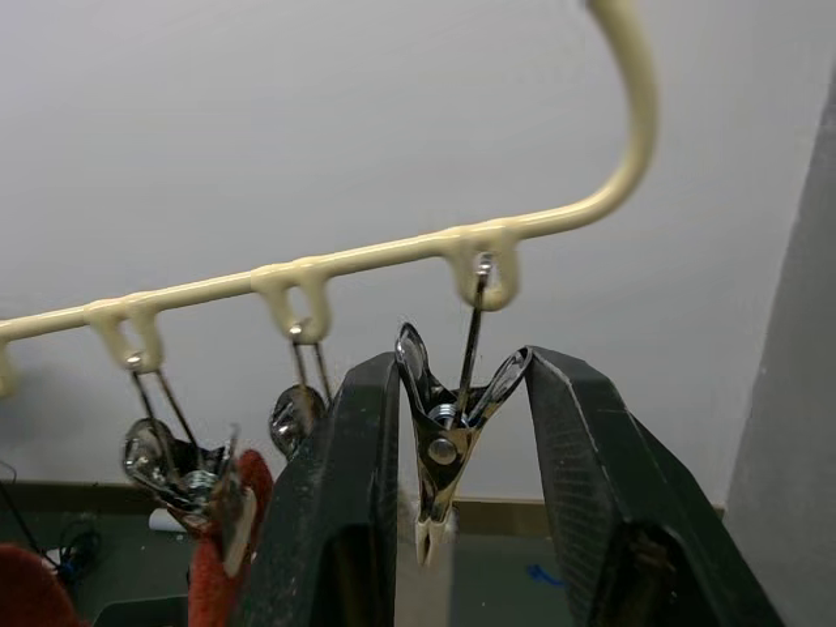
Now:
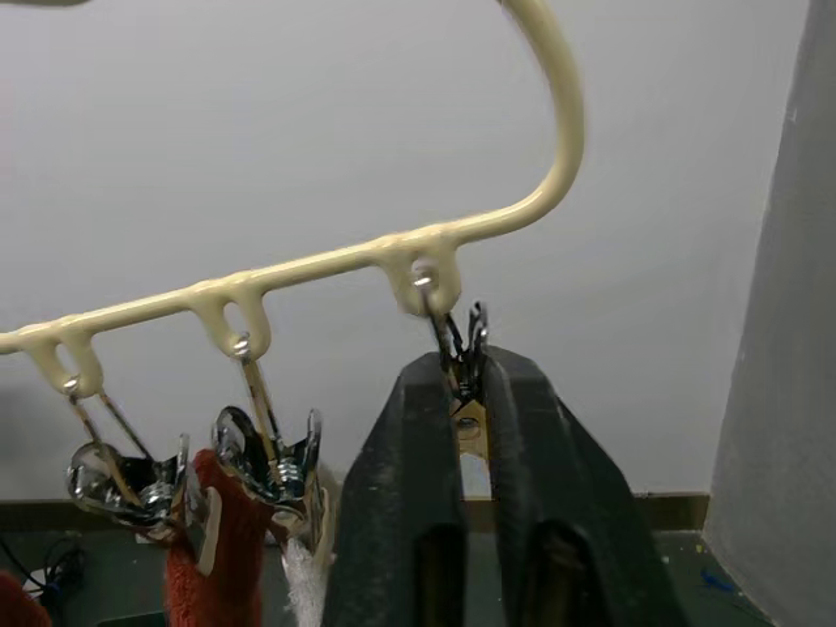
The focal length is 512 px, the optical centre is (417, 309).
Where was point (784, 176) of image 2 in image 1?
[815, 189]
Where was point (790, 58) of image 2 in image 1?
[827, 68]
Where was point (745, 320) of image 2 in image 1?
[767, 334]
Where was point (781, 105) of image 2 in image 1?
[815, 116]
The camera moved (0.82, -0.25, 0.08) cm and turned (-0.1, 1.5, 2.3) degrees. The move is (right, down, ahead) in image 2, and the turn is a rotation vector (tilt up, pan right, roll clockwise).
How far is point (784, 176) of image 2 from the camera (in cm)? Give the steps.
Match in image 1: (815, 189)
Lens distortion: small
With the camera's turn undone = (815, 189) rotated by (0.1, -1.5, -2.3) degrees = (789, 175)
Disparity in x = 789 - 784 = 5 px, too small to triangulate
Depth ≈ 73.0 cm
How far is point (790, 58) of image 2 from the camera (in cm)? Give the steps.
Match in image 1: (827, 68)
Lens distortion: small
With the camera's turn undone = (827, 68) rotated by (0.1, -1.5, -2.3) degrees = (796, 56)
Disparity in x = 796 - 790 = 6 px, too small to triangulate
Depth ≈ 68.7 cm
